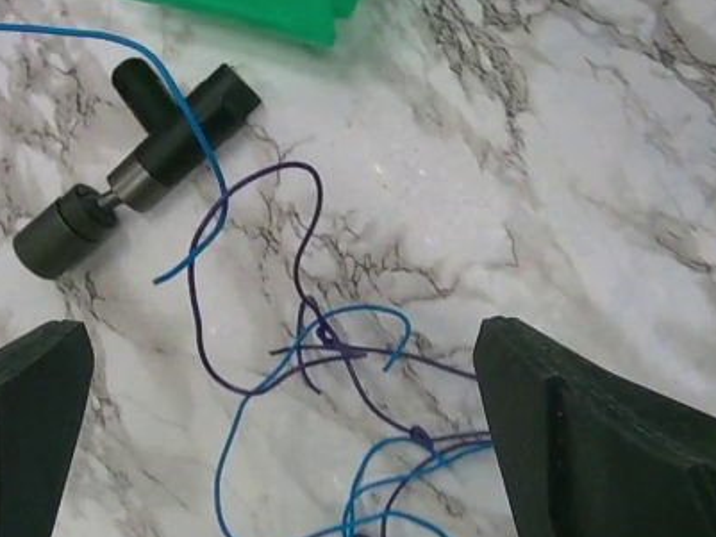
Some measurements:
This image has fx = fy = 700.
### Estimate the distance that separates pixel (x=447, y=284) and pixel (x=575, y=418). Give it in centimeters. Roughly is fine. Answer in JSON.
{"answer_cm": 18}

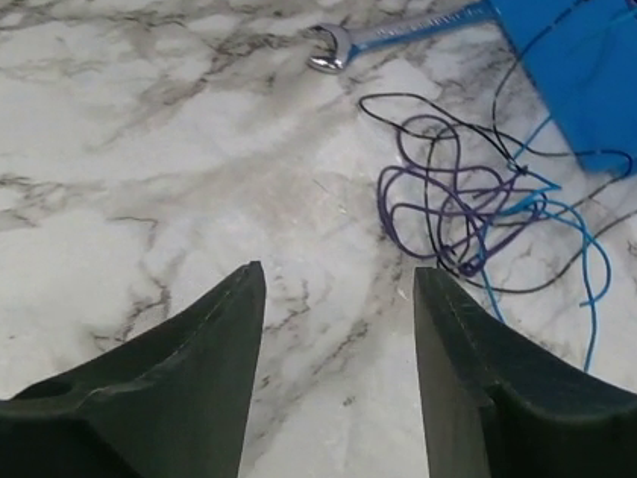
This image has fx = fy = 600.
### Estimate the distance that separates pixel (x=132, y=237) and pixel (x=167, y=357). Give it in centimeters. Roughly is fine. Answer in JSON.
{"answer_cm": 15}

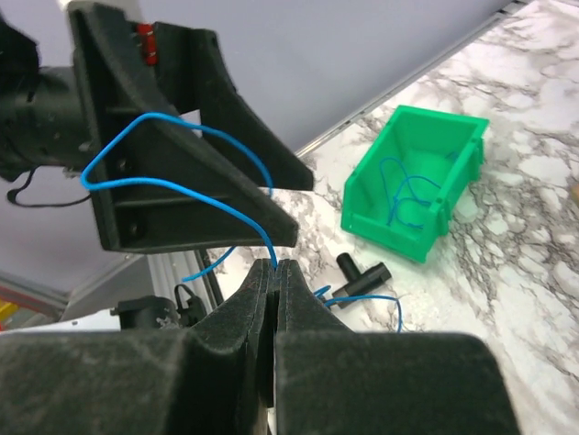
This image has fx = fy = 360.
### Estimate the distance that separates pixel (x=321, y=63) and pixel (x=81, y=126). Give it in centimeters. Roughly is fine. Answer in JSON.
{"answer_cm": 49}

